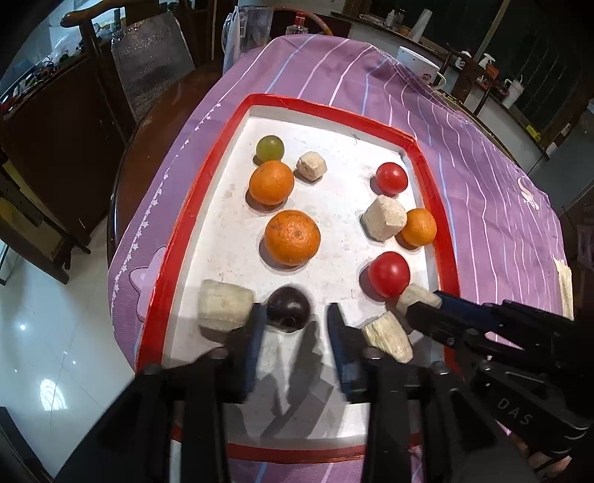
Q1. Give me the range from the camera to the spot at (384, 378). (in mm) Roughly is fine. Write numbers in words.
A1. Sixty-one millimetres.

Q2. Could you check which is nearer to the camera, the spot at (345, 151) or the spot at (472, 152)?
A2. The spot at (345, 151).

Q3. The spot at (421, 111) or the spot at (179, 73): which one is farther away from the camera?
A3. The spot at (179, 73).

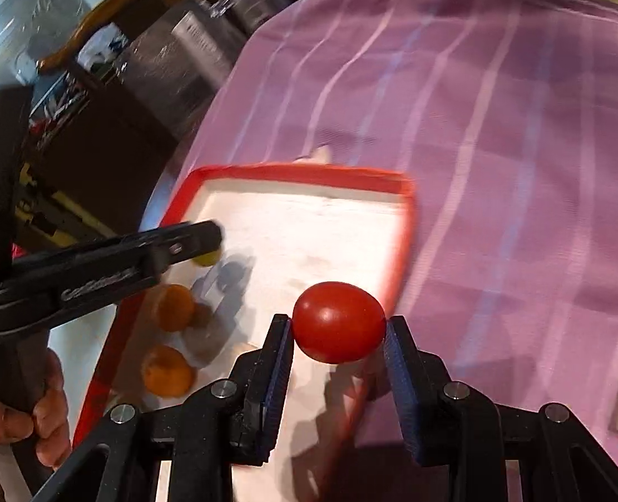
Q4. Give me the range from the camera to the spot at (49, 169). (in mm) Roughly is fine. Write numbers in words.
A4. Eight hundred forty-two millimetres.

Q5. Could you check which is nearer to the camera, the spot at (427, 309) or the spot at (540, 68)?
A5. The spot at (427, 309).

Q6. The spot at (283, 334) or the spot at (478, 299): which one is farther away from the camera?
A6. The spot at (478, 299).

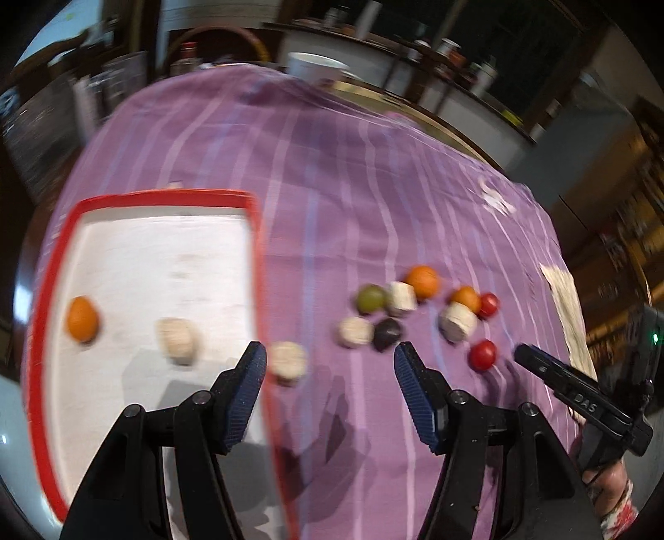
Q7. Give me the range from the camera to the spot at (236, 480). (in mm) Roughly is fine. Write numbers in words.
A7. One hundred twenty-six millimetres.

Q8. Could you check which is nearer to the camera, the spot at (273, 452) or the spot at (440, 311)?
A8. The spot at (273, 452).

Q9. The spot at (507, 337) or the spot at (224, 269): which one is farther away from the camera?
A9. The spot at (507, 337).

